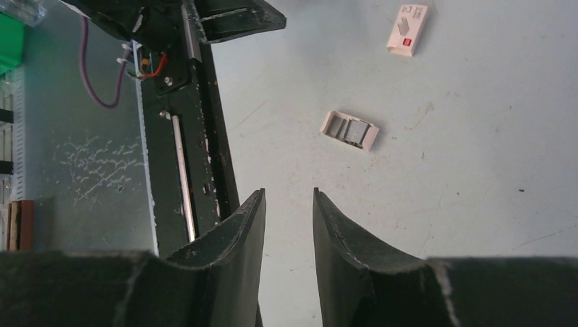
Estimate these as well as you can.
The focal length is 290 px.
closer: pixel (358, 307) or pixel (84, 73) ... pixel (358, 307)
pixel (3, 104) distance from viewpoint ... 688 mm
distance camera to pixel (517, 280) ... 32 mm
closest between pixel (535, 30) and pixel (287, 65) ... pixel (535, 30)
point-to-point distance pixel (287, 65)–pixel (535, 30) ... 281 mm
